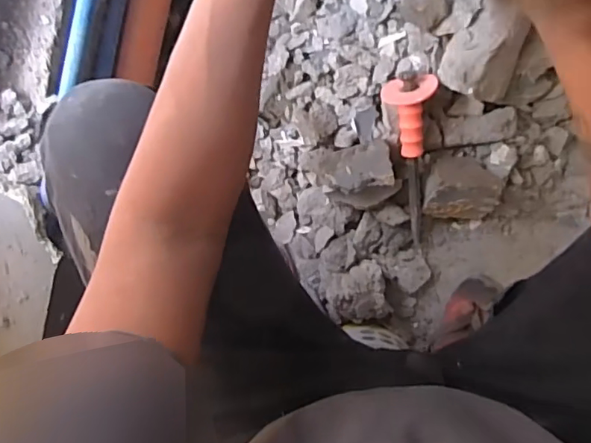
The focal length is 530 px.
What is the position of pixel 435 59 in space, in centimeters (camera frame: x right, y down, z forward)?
(18.6, -21.6, 70.3)

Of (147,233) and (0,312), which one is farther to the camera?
(0,312)

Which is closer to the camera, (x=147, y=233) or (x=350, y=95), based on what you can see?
(x=147, y=233)

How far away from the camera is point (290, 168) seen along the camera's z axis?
2.610 feet

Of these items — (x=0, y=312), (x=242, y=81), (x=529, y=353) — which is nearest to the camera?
(x=242, y=81)

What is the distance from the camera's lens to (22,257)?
1.869 feet

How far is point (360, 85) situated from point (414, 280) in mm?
304

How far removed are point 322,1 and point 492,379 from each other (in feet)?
1.727

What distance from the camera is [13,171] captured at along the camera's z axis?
0.597m

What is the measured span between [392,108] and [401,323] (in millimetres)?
332

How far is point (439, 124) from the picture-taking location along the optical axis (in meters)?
0.762

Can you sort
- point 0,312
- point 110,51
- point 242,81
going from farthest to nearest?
1. point 110,51
2. point 0,312
3. point 242,81

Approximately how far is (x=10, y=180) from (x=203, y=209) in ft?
1.144

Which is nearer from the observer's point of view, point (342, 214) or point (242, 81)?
point (242, 81)

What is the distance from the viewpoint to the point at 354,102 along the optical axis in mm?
744

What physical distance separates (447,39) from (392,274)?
343 millimetres

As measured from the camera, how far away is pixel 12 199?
569 millimetres

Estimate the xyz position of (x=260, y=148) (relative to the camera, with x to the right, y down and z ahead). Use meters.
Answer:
(-0.052, -0.109, 0.791)

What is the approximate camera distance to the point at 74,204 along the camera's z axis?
1.267 feet

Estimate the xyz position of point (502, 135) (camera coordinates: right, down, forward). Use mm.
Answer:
(297, -124, 760)

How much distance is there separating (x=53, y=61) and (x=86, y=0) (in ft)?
0.286

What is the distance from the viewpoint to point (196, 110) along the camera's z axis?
344 mm

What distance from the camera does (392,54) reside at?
0.719 metres
